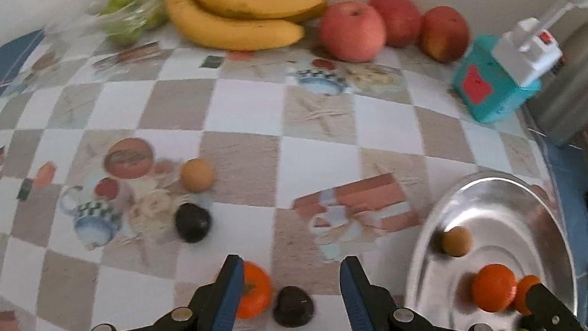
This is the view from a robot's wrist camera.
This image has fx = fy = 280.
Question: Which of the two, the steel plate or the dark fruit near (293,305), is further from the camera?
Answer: the steel plate

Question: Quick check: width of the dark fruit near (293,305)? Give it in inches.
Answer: 1.0in

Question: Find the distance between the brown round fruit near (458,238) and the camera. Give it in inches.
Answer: 7.4in

